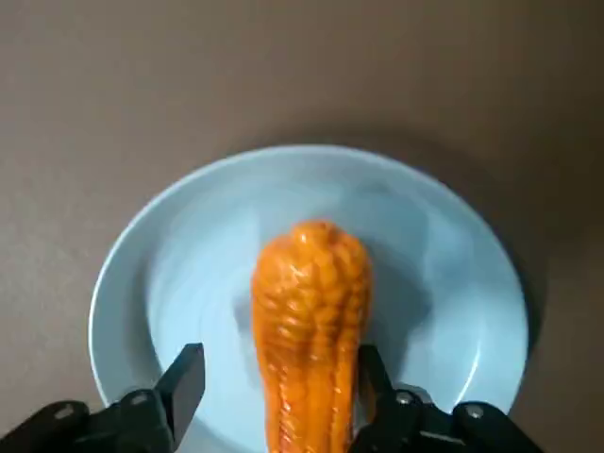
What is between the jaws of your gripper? The orange, bumpy corn-like object
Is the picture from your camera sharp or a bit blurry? It is a bit blurry, with soft edges and little fine detail.
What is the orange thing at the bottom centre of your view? A corn cob, perhaps a toy
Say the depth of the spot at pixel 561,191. About 152 millimeters.
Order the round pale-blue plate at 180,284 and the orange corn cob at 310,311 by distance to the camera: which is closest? The orange corn cob.
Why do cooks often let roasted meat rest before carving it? Resting helps the meat keep more of its juices when it is cut.
